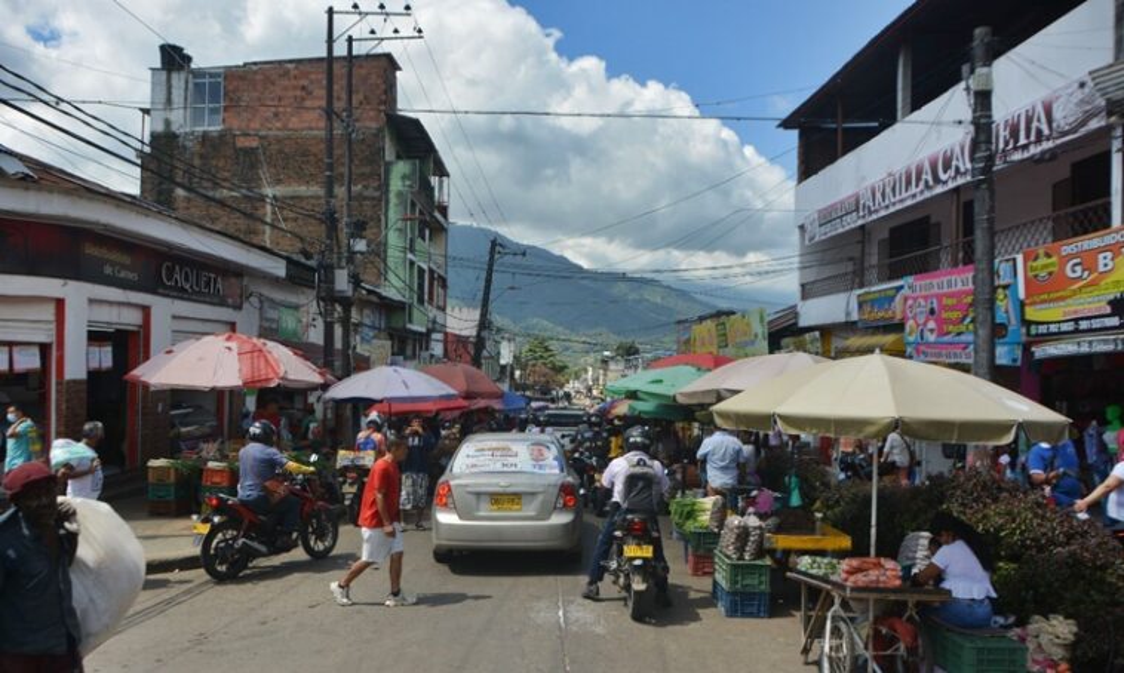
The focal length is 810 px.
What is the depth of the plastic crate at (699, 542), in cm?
893.0
